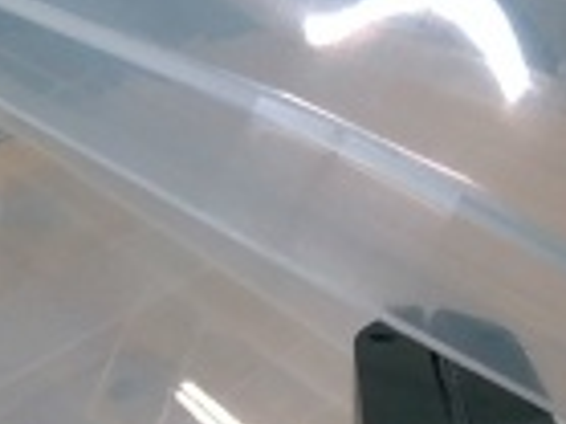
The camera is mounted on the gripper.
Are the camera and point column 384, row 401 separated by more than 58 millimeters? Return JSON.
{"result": true}
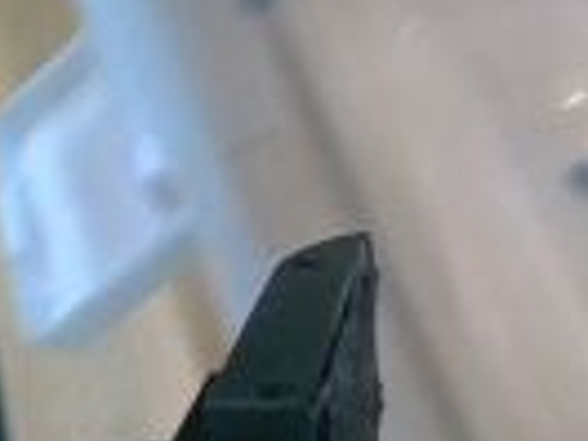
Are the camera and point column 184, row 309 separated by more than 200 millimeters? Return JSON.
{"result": true}
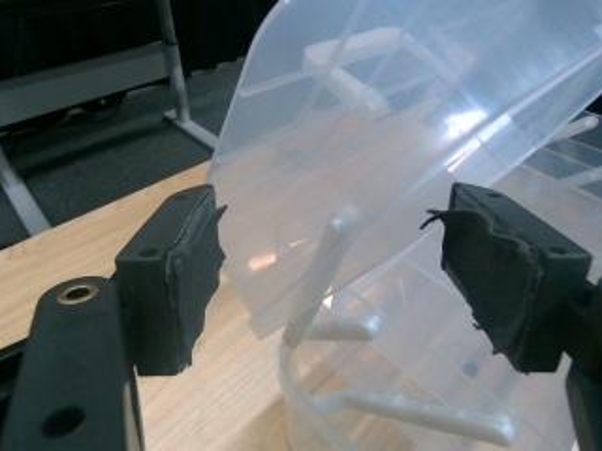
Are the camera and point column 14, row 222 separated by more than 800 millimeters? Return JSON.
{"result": true}
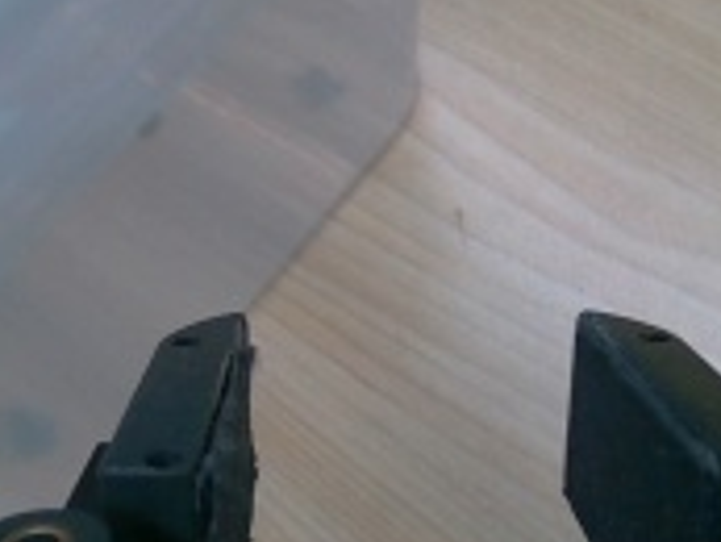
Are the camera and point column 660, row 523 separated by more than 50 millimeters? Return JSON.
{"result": true}
